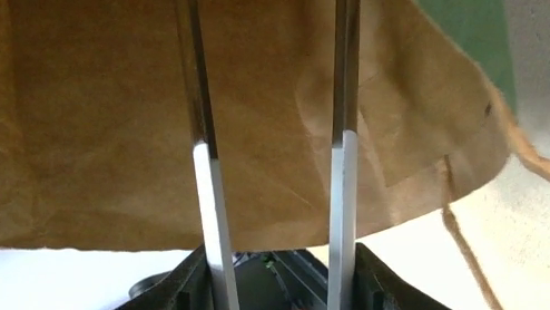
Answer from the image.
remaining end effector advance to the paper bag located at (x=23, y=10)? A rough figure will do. around 6 centimeters
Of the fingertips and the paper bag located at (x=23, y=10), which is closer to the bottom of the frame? the fingertips
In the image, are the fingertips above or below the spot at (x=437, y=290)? above
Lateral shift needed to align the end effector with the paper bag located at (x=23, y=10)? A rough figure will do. left 8 centimeters
